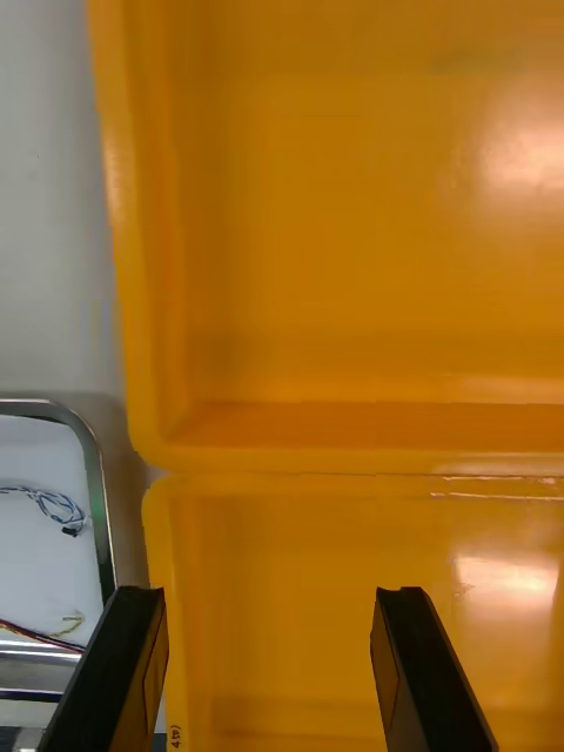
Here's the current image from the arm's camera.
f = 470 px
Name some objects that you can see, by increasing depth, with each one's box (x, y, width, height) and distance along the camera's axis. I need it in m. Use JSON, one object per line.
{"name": "yellow plastic bin", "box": [89, 0, 475, 752], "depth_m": 0.286}
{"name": "blue white wire bundle", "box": [0, 481, 86, 55], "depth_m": 0.347}
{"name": "red black wire", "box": [0, 618, 85, 35], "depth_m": 0.386}

